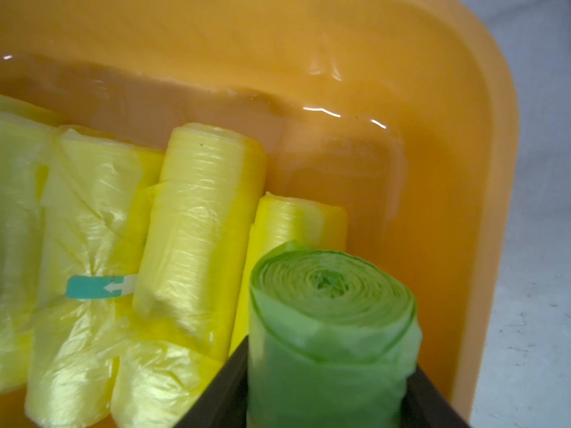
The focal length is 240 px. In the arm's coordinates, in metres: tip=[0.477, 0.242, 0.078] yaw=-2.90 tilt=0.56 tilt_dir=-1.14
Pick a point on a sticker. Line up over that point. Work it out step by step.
Sticker: at (84, 287)
Spot straight below the gripper: (329, 304)
Error right in the picture ≈ -0.110 m
Error up in the picture ≈ 0.017 m
Picture right, in the arm's axes = (cos(yaw), sin(yaw)) = (cos(-2.90), sin(-2.90)) = (-0.971, -0.239)
Picture up, in the arm's axes = (-sin(yaw), cos(yaw)) = (0.239, -0.971)
Move = error right * picture right + error up * picture up = -0.110 * (-0.971, -0.239) + 0.017 * (0.239, -0.971) = (0.111, 0.010) m
Target = tip + move = (0.477, 0.242) + (0.111, 0.010) = (0.588, 0.252) m
Length of the move = sqrt(0.111^2 + 0.010^2) = 0.111 m
Lined up before the move (within 0.02 m)? 0.111 >= 0.02, so no
